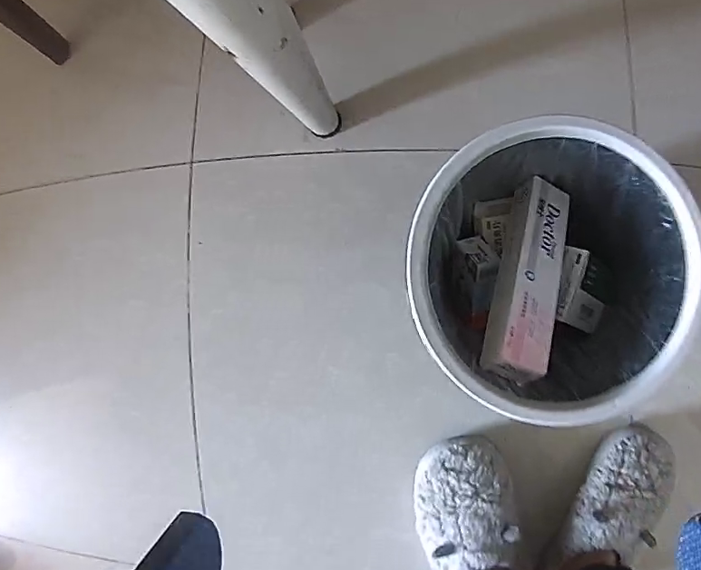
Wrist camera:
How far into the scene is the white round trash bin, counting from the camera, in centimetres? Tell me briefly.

In this image, the depth of the white round trash bin is roughly 38.9 centimeters.

